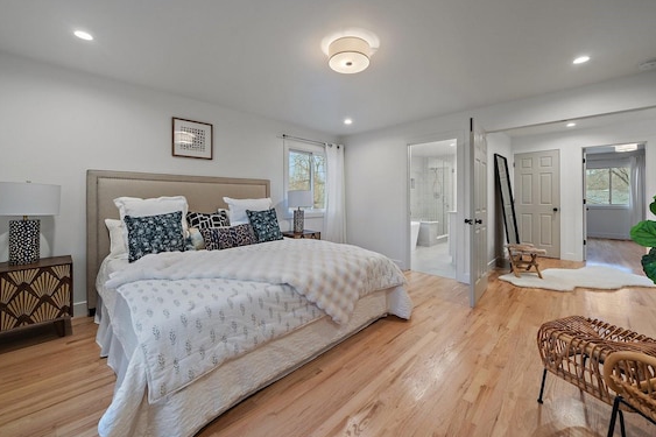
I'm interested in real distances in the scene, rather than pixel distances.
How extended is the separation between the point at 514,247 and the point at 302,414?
13.0 ft

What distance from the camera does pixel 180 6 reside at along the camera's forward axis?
6.05ft

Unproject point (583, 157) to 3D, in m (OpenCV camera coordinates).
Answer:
(4.67, -1.11, 4.87)

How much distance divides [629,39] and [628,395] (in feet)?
8.57

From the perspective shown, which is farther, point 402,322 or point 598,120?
point 598,120

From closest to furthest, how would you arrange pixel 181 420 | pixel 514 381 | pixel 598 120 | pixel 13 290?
1. pixel 181 420
2. pixel 514 381
3. pixel 13 290
4. pixel 598 120

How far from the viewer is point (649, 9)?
173cm

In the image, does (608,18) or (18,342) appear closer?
(608,18)

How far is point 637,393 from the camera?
3.29 ft

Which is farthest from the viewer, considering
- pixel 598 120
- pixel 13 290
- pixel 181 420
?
pixel 598 120

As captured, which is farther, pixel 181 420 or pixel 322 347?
pixel 322 347

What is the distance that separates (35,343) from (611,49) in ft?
17.4

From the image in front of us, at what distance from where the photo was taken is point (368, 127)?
472 cm

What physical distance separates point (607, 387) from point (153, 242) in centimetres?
317

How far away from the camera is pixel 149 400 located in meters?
1.30

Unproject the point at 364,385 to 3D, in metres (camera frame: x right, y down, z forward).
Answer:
(0.24, 1.05, 1.81)

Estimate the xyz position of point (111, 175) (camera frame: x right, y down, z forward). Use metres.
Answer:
(-2.23, -0.45, 2.99)

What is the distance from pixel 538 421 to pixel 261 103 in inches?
154

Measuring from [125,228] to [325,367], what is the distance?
7.23 ft

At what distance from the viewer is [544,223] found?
522 cm

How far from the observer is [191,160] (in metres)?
3.59

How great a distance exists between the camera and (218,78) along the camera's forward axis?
9.59ft

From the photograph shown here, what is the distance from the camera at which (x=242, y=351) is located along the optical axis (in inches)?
63.1
